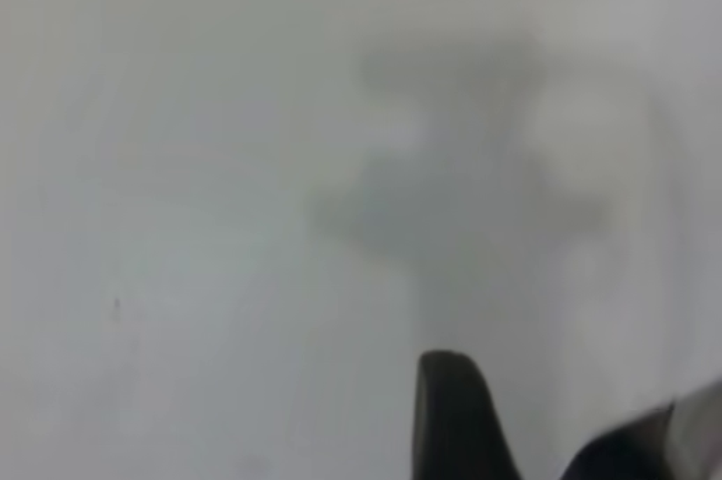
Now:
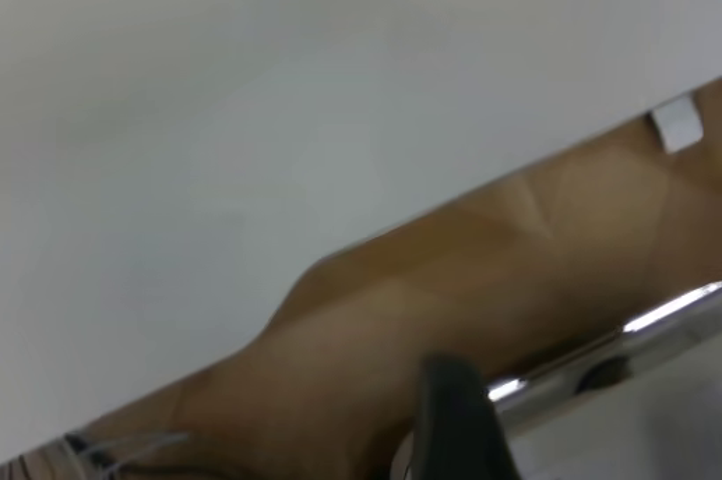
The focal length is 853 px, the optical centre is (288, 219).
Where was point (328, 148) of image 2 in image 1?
[600, 331]
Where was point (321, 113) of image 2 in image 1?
[590, 300]
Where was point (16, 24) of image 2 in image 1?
[309, 244]
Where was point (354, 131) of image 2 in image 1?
[623, 315]
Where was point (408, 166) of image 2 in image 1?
[680, 344]
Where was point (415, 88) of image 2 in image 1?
[683, 270]
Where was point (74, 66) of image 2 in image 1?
[362, 275]
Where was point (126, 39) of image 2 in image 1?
[403, 248]
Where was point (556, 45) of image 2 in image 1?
out of view
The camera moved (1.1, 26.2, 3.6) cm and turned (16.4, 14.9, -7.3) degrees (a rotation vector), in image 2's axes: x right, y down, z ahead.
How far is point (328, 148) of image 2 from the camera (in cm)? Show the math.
In image 1: (600, 331)
Lens distortion: small
Corrected for the turn = (600, 331) rotated by (-16.4, -14.9, 7.3) degrees = (348, 610)
Shift in y = 610 - 148 = 462 px
Pixels from centre = 610 - 219 = 391 px
Depth = (focal length · move down - pixels from centre · move ahead) / shift = (853 · 26.2 - 391 · 3.6) / 462 = (22348.6 - 1407.6) / 462 = 20941 / 462 = 45.3 cm
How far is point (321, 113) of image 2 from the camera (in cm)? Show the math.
In image 1: (590, 300)
Lens distortion: small
Corrected for the turn = (590, 300) rotated by (-16.4, -14.9, 7.3) degrees = (340, 575)
Shift in y = 575 - 113 = 462 px
Pixels from centre = 575 - 219 = 356 px
Depth = (focal length · move down - pixels from centre · move ahead) / shift = (853 · 26.2 - 356 · 3.6) / 462 = (22348.6 - 1281.6) / 462 = 21067 / 462 = 45.6 cm
